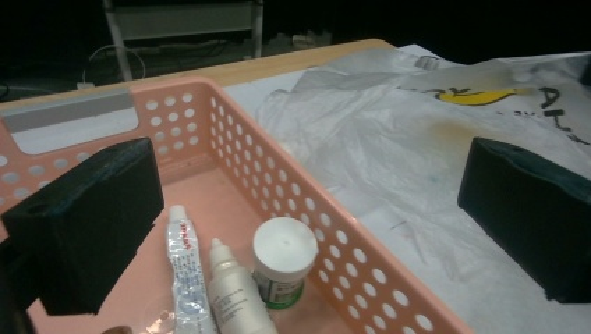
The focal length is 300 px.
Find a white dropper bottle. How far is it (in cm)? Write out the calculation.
Position in the image: (240, 313)
Edges: (211, 301), (254, 282)
Size in the image = √((254 - 211)² + (301 - 282)²) = 47 px
Actual size ≈ 2.8 cm
Depth = focal length · actual size / size in the image = 300 · 2.8 / 47 = 17.9 cm
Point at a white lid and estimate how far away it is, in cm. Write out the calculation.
Position in the image: (286, 245)
Edges: (254, 249), (317, 249)
Size in the image = 317 - 254 = 63 px
Actual size ≈ 3.8 cm
Depth = focal length · actual size / size in the image = 300 · 3.8 / 63 = 18.1 cm
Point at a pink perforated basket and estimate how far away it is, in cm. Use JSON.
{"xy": [239, 184], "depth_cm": 27.6}
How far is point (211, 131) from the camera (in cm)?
29.0
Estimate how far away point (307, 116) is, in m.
0.382
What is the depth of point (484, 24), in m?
1.064
